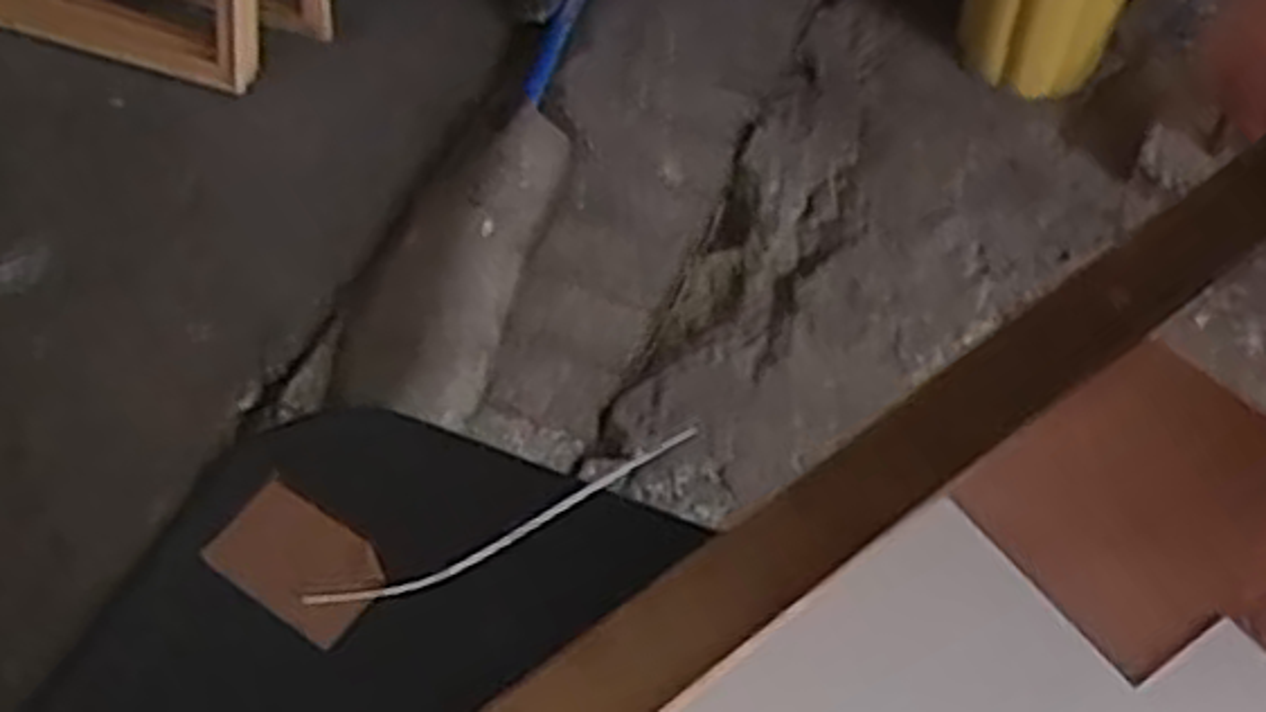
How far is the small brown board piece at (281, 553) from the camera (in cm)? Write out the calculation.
Opposite edges: (235, 515), (364, 611)
True size ~ 4.4 cm
Size in the image = sqrt((364 - 235)**2 + (611 - 515)**2) = 161 px
Focal length ~ 1330 px
Depth = focal length * true size / size in the image = 1330 * 4.4 / 161 = 36.3 cm
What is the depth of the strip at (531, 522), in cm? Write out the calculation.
Opposite edges: (303, 604), (697, 433)
True size ~ 12.2 cm
Size in the image = sqrt((697 - 303)**2 + (604 - 433)**2) = 430 px
Depth = focal length * true size / size in the image = 1330 * 12.2 / 430 = 37.7 cm
